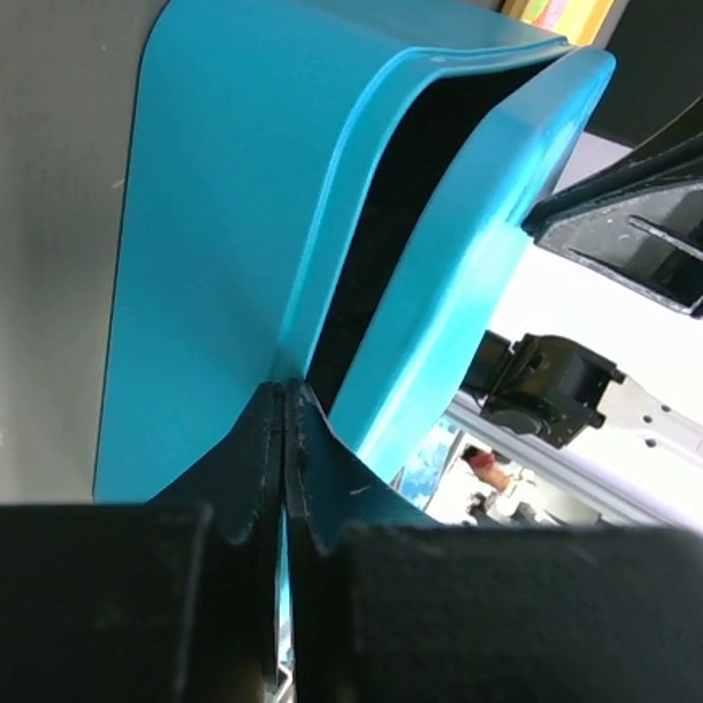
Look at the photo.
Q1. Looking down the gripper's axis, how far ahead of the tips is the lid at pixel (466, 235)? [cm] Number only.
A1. 0.9

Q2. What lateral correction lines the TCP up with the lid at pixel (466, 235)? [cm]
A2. right: 3.5

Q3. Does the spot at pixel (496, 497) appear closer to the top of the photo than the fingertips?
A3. no

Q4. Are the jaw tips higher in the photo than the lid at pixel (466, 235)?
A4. no

